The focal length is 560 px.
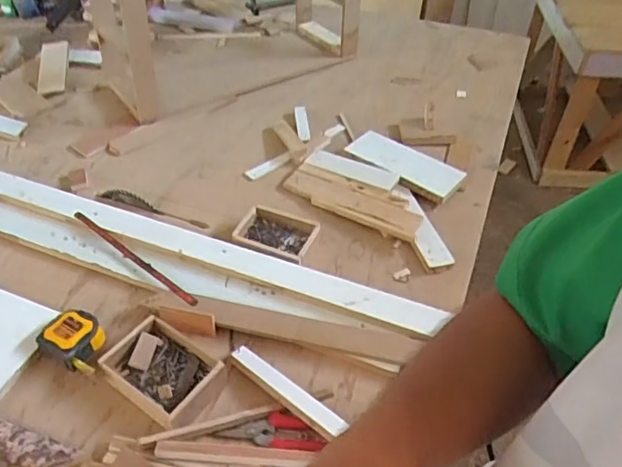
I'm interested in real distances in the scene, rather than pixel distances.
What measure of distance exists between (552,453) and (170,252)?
736 mm

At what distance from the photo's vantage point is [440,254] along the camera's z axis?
96.6cm

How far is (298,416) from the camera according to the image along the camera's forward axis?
733 millimetres

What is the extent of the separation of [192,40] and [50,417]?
1170 millimetres

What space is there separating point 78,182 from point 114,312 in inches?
13.60

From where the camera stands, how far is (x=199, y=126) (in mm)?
1304

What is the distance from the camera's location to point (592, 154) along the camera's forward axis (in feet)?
8.00

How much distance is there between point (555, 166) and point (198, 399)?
6.956 feet

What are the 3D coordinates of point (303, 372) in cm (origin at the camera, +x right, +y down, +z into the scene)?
(-1.2, 20.2, 81.5)

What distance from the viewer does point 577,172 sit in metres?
2.44

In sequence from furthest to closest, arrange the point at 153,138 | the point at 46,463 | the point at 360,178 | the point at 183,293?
the point at 153,138 > the point at 360,178 > the point at 183,293 > the point at 46,463

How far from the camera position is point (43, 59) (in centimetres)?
139.1

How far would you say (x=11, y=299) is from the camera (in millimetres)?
855

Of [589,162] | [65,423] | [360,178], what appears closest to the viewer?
[65,423]

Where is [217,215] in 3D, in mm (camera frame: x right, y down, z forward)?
(-177, -35, 1054)

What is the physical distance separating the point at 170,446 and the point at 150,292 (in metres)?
0.28

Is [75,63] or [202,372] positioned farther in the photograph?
[75,63]

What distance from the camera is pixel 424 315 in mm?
836

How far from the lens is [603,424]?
249 millimetres

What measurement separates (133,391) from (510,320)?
0.53 meters

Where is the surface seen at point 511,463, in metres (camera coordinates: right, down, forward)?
(0.110, 0.126, 0.314)

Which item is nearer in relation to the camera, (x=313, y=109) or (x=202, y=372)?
(x=202, y=372)

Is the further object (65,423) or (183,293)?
(183,293)
